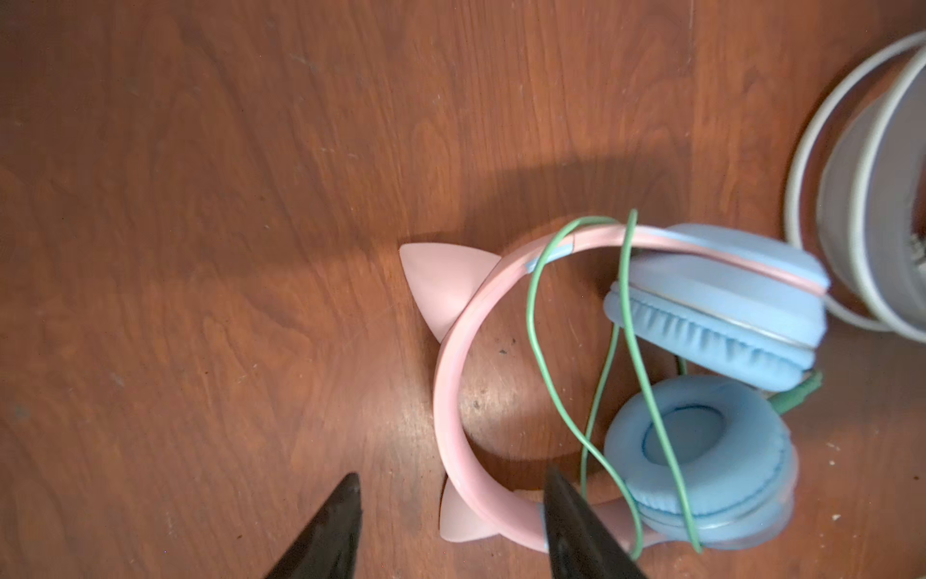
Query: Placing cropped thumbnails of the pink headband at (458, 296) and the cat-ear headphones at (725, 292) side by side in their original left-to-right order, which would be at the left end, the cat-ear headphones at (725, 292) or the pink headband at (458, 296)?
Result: the pink headband
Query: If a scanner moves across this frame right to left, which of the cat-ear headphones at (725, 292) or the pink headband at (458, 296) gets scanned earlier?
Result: the cat-ear headphones
